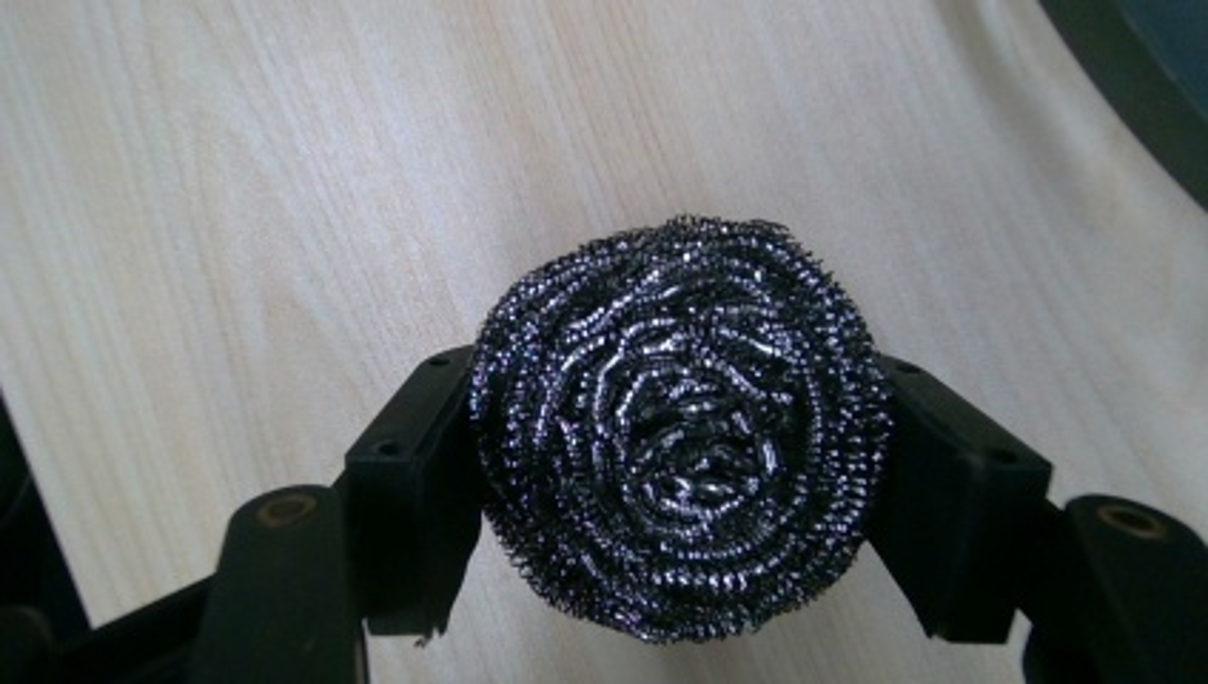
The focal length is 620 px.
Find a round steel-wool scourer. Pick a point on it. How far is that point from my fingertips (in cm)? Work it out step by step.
Where the fingertips would meet: at (652, 377), depth ≈ 11.2 cm
Round steel-wool scourer: at (682, 389), depth ≈ 6.3 cm
Ahead = object depth − fingertip depth = 6.3 − 11.2 = -4.9 cm
Right of the fingertips ≈ -0.1 cm
Down from the fingertips ≈ -0.2 cm
Straight-line distance = √(ahead² + right² + down²) = √((-4.9)² + (-0.1)² + (-0.2)²) = 4.9 cm
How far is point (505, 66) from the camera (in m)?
0.13
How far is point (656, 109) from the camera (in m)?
0.13
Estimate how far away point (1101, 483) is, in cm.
12.2
